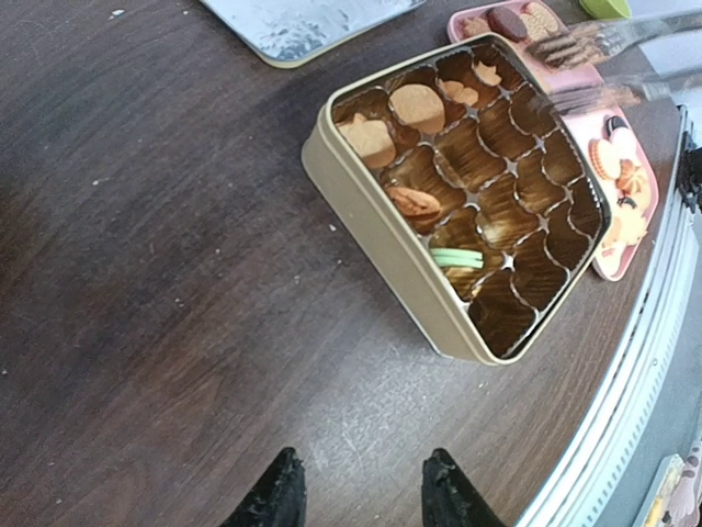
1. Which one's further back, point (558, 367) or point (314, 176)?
point (558, 367)
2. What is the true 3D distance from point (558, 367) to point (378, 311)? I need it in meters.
around 0.180 meters
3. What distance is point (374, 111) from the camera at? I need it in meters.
around 0.206 meters
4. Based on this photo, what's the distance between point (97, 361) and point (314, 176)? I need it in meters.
around 0.172 meters
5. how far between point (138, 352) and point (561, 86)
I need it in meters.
around 0.455 meters
